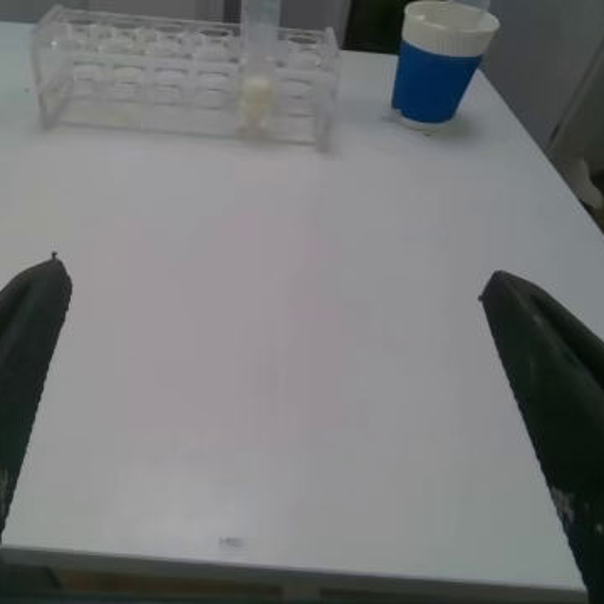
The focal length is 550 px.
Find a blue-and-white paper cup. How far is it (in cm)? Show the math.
Location: (445, 32)
Endpoints: (399, 59), (476, 70)
Size in the image = √((476 - 399)² + (70 - 59)²) = 78 px
True size ≈ 6.4 cm
Depth = focal length · true size / size in the image = 550 · 6.4 / 78 = 45.1 cm
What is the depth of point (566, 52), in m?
1.36
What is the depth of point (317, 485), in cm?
23.9
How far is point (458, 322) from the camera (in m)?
0.32
